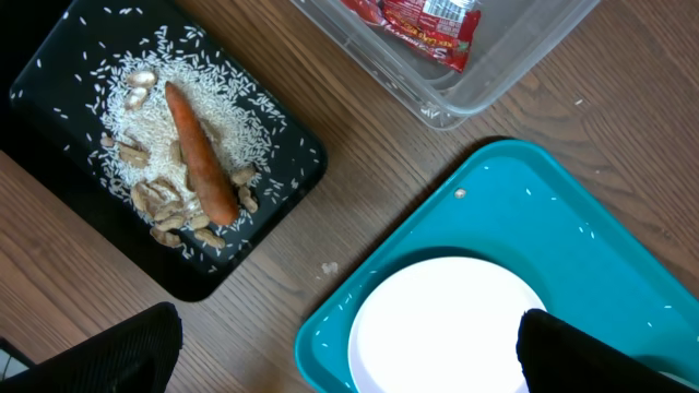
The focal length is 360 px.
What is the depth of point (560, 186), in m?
0.30
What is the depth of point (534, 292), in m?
0.33
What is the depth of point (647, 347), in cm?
33.4
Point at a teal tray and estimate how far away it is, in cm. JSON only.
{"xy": [528, 223], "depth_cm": 31.8}
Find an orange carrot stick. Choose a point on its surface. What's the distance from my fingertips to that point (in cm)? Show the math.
Where the fingertips would meet: at (347, 323), depth ~ 9.5 cm
Orange carrot stick: at (210, 180), depth ~ 30.0 cm
Ahead = object depth - fingertip depth = 30.0 - 9.5 = 20.5 cm
Right of the fingertips ~ -11.8 cm
Down from the fingertips ~ -4.8 cm
Distance = sqrt(ahead**2 + right**2 + down**2) = sqrt(20.5**2 + (-11.8)**2 + (-4.8)**2) = 24.1 cm
